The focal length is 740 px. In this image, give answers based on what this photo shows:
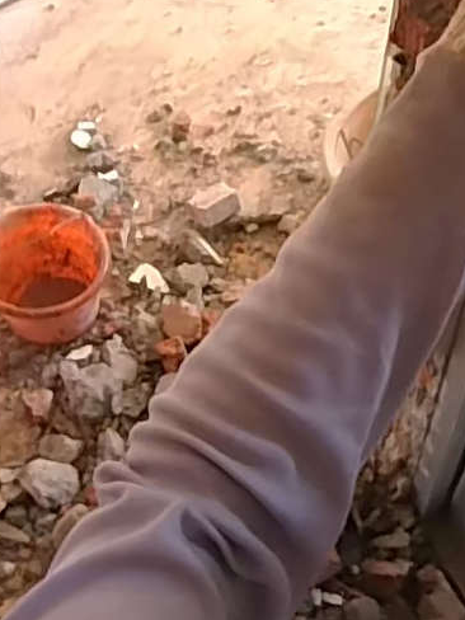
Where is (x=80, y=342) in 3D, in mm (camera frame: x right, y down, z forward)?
(-271, 58, 1351)

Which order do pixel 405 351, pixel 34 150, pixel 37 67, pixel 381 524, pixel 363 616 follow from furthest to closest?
1. pixel 37 67
2. pixel 34 150
3. pixel 381 524
4. pixel 363 616
5. pixel 405 351

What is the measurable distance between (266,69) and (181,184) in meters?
0.445

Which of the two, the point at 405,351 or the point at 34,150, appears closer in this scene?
the point at 405,351

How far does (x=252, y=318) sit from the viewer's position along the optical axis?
1.032 ft

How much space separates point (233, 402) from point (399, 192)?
10.9 centimetres

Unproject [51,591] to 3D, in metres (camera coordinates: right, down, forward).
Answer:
(-0.065, 0.102, 0.273)

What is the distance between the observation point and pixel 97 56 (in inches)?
72.55

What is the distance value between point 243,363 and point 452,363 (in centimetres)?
53.0

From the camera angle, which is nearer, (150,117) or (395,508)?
(395,508)

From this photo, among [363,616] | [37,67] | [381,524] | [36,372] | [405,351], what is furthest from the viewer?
[37,67]

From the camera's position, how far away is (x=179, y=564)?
28.3 cm

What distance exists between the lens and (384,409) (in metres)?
0.334

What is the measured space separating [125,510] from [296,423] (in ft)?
0.257

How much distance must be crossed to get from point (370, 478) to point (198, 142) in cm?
87.1

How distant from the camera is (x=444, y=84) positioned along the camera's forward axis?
0.886 ft

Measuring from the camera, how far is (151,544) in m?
0.284

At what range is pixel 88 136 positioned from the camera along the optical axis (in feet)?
5.390

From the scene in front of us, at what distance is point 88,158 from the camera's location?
5.311 feet

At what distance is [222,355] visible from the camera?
0.315 metres

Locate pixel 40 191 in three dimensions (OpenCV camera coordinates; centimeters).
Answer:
(-40.8, -25.4, 160.1)

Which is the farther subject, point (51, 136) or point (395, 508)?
point (51, 136)

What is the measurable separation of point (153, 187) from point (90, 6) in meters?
0.679
